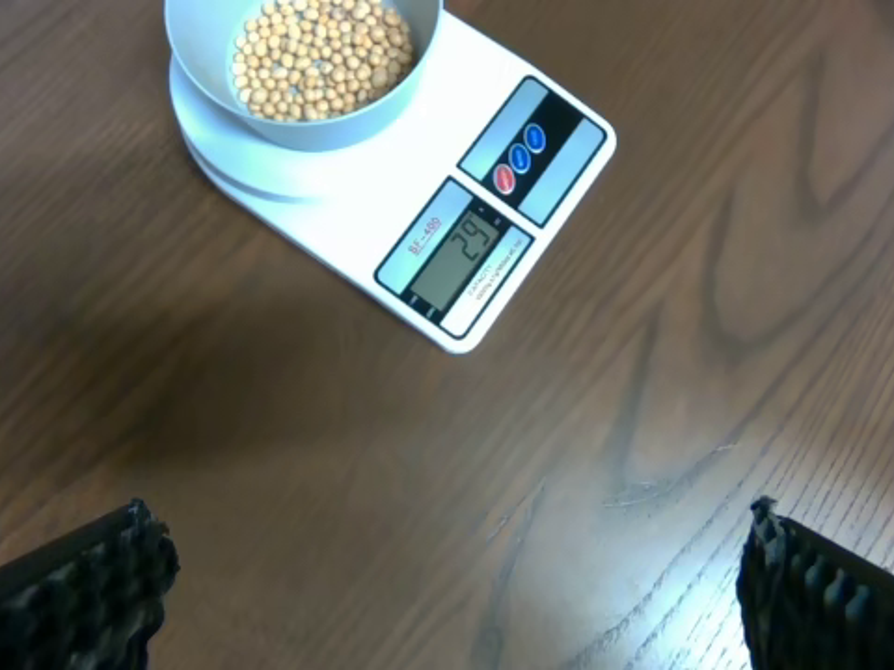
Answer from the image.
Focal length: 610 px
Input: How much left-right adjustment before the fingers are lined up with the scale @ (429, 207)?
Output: 0.016m to the left
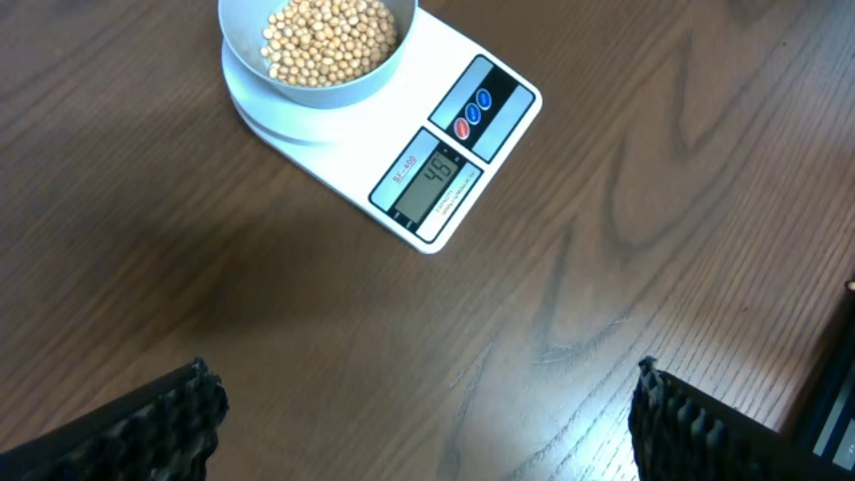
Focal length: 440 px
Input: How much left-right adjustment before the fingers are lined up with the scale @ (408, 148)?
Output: 0.016m to the left
